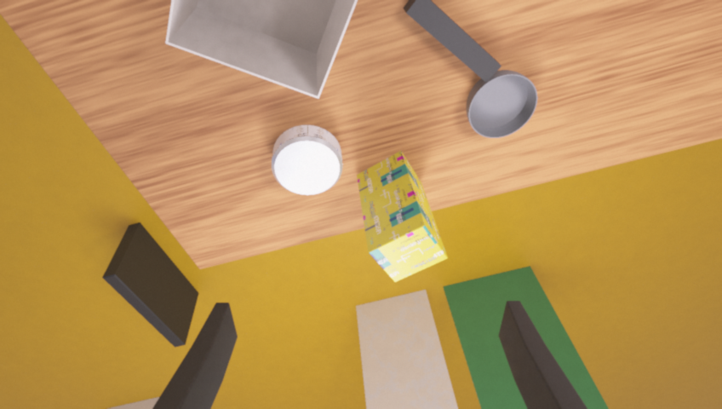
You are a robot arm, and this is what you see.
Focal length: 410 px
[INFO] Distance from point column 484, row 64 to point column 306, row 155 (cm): 22 cm
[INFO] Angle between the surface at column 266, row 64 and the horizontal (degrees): 90°
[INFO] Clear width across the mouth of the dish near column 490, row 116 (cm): 8 cm
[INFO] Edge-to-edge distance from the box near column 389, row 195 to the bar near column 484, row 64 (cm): 13 cm
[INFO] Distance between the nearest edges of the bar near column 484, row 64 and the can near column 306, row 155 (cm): 16 cm
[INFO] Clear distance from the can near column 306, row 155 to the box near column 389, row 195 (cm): 3 cm
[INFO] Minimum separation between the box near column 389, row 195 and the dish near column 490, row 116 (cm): 9 cm
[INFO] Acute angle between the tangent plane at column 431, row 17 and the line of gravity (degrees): 90°
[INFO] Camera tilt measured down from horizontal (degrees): 50°
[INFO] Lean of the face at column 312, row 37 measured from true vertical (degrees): 90°
